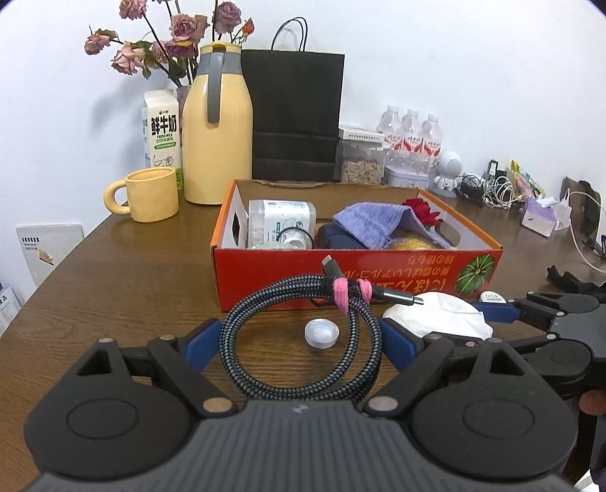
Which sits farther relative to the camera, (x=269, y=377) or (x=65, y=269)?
(x=65, y=269)

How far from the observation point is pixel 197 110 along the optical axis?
0.425 metres

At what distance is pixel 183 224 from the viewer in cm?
43.3

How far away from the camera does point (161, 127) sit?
50.4 centimetres

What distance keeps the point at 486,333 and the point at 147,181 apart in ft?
1.617

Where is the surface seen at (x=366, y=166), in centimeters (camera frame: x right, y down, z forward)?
(15.2, -20.1, 62.8)

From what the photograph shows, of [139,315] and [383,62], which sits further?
[383,62]

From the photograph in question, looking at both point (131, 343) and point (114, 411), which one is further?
point (131, 343)

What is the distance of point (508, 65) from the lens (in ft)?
1.934

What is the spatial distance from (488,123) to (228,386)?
0.983 m

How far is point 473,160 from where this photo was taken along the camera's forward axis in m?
0.762

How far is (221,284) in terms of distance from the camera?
0.245 metres

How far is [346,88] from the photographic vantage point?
0.648 m

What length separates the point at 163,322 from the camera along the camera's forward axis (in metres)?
0.245

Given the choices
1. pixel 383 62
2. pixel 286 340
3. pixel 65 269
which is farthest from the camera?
pixel 383 62

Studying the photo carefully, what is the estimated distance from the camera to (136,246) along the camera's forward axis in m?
0.362

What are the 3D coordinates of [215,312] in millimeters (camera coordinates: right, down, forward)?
(-85, 59, 266)

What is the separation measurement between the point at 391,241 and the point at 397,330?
0.189 m

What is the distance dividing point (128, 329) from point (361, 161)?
0.576m

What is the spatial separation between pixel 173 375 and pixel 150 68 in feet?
2.076

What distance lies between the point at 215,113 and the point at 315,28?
1.365 ft

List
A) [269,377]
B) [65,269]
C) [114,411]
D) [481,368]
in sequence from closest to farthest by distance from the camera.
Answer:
[114,411] < [481,368] < [269,377] < [65,269]

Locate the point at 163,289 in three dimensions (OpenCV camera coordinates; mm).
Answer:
(-153, 41, 288)
